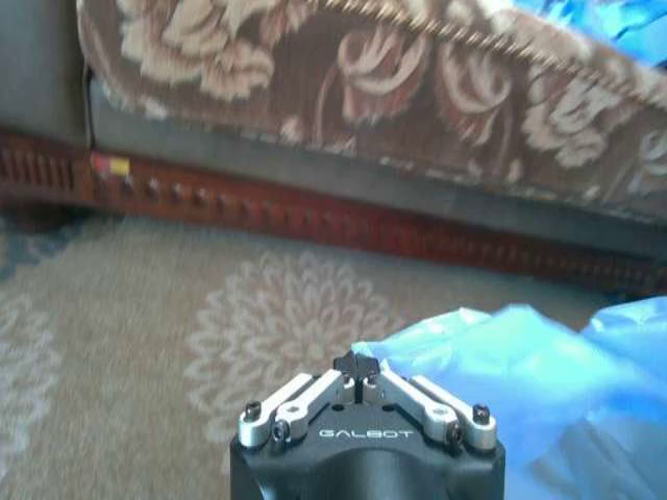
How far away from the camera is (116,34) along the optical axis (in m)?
0.421

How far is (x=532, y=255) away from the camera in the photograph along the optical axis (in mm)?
836

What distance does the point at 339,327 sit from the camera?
69.2cm

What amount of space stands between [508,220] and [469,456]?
2.491 ft

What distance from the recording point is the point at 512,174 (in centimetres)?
60.6

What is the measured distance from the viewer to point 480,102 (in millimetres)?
547

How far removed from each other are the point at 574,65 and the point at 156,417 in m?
0.790

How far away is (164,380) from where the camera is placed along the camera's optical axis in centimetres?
52.2

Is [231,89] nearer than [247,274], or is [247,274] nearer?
[231,89]

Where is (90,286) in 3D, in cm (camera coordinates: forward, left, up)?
(58.7, 43.5, -4.5)

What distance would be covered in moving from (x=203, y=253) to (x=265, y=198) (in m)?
0.180

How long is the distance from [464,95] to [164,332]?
0.574 meters

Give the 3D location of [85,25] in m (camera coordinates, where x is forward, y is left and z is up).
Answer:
(0.422, 0.318, 0.214)

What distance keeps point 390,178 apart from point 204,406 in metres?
0.446

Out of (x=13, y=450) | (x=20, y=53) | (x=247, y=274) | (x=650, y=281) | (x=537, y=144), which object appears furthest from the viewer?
(x=650, y=281)

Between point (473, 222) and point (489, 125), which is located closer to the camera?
point (489, 125)

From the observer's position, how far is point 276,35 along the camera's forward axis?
453mm

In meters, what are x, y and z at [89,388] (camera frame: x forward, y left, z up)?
(0.483, 0.360, -0.146)

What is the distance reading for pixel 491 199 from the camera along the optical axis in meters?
0.736

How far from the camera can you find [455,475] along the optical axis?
0.356 ft

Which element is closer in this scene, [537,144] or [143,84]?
[143,84]

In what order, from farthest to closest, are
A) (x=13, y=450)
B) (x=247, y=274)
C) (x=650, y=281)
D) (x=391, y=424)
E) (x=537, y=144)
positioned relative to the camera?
1. (x=650, y=281)
2. (x=247, y=274)
3. (x=537, y=144)
4. (x=13, y=450)
5. (x=391, y=424)

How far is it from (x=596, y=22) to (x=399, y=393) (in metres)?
0.984
